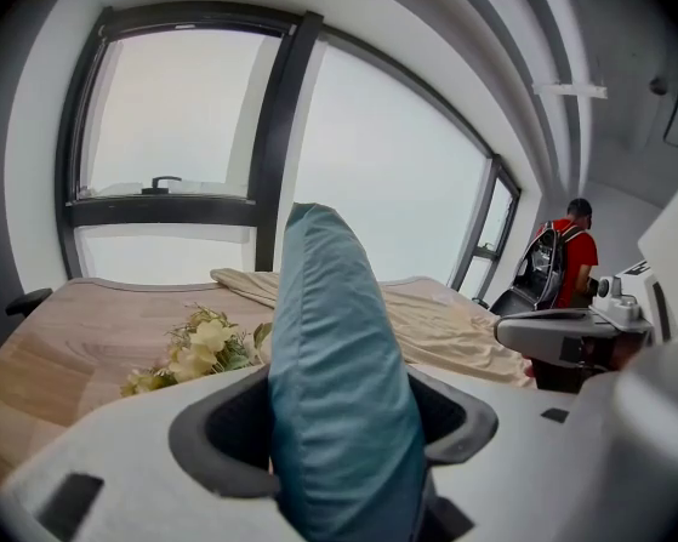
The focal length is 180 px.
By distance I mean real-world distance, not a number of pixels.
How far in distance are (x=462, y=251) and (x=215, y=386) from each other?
6.210ft

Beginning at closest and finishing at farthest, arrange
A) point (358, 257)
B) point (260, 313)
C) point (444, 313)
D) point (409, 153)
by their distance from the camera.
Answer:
1. point (358, 257)
2. point (260, 313)
3. point (444, 313)
4. point (409, 153)

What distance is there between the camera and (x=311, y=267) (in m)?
0.10

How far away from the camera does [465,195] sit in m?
1.26

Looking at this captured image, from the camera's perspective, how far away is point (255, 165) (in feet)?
1.89

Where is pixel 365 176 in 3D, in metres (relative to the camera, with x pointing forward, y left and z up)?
(0.862, -0.134, 0.478)

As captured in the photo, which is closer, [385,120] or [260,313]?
[260,313]

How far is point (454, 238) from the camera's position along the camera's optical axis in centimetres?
139.5

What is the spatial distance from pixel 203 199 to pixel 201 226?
4.27 inches

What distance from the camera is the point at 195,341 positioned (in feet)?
0.56

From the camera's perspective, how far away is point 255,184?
23.77 inches

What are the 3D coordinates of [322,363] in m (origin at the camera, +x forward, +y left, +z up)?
(0.072, 0.007, -0.039)

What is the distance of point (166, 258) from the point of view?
59.6 centimetres

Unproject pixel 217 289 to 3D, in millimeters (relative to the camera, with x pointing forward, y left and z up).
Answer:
(398, 296, -43)

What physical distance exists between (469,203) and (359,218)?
43.92 inches

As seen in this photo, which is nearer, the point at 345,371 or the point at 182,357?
the point at 345,371

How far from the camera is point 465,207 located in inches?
51.68

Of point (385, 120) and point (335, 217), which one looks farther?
point (385, 120)

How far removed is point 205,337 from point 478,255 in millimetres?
2087

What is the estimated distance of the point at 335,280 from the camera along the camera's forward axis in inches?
3.93

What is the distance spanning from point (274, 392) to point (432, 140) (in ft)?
4.48

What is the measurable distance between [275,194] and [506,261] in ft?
8.40

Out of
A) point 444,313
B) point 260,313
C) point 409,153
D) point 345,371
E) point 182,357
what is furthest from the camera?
point 409,153
